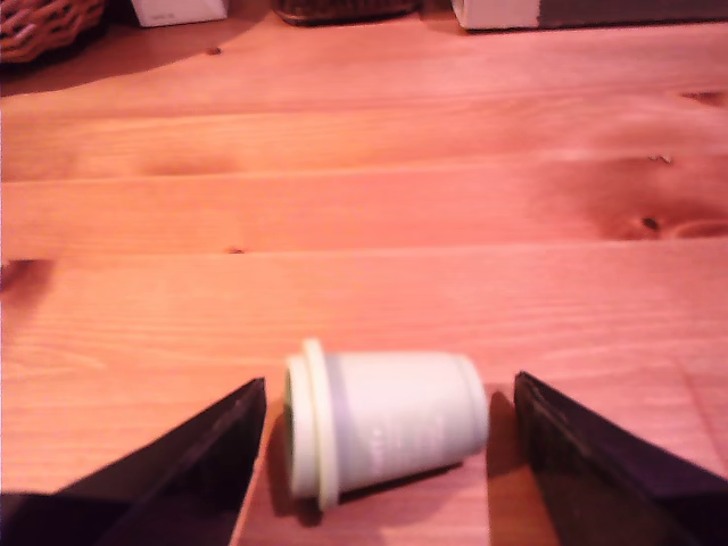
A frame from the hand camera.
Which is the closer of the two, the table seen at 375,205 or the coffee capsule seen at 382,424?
the coffee capsule
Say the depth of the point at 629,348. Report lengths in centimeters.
14.7 cm
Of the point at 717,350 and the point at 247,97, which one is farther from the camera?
the point at 247,97
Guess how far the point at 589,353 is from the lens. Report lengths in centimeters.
14.7 cm
